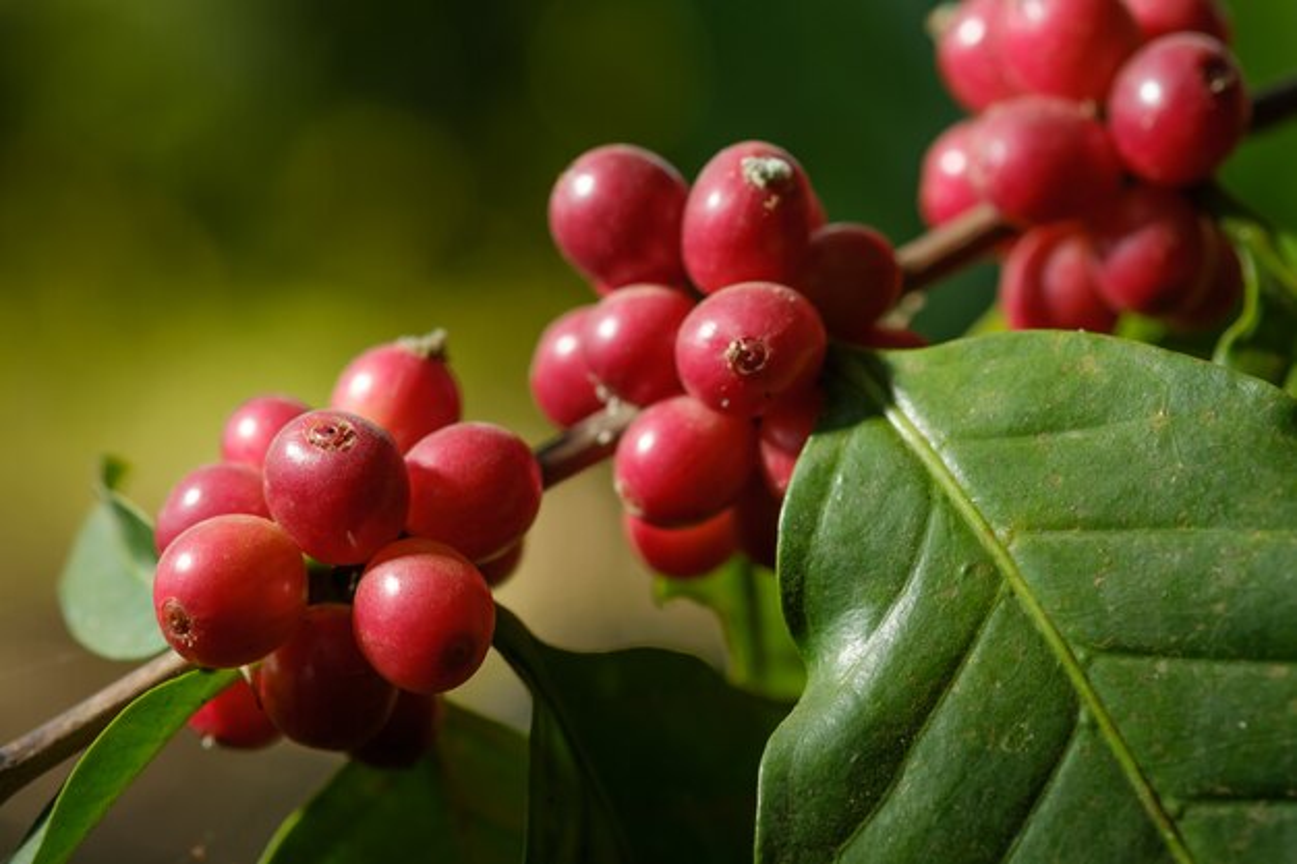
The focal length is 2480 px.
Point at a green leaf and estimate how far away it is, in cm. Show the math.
Pixel: (112, 577)
Edges: (108, 458), (114, 659)
Size in the image = √((114 − 108)² + (659 − 458)²) = 201 px
Real size ≈ 2.1 cm
Depth = focal length × real size ÷ size in the image = 2480 × 2.1 ÷ 201 = 25.9 cm
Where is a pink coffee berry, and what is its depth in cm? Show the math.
Pixel: (336, 485)
Edges: (297, 417), (373, 552)
Size in the image = √((373 − 297)² + (552 − 417)²) = 155 px
Real size ≈ 1.3 cm
Depth = focal length × real size ÷ size in the image = 2480 × 1.3 ÷ 155 = 20.8 cm
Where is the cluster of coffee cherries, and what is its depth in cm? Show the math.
Pixel: (705, 336)
Edges: (688, 577), (717, 154)
Size in the image = √((717 − 688)² + (577 − 154)²) = 424 px
Real size ≈ 4.0 cm
Depth = focal length × real size ÷ size in the image = 2480 × 4.0 ÷ 424 = 23.4 cm
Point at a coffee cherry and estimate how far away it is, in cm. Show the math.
Pixel: (228, 591)
Edges: (168, 643), (291, 539)
Size in the image = √((291 − 168)² + (643 − 539)²) = 161 px
Real size ≈ 1.4 cm
Depth = focal length × real size ÷ size in the image = 2480 × 1.4 ÷ 161 = 21.6 cm
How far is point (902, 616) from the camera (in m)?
0.211
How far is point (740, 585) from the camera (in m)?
0.307
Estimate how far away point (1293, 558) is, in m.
0.203
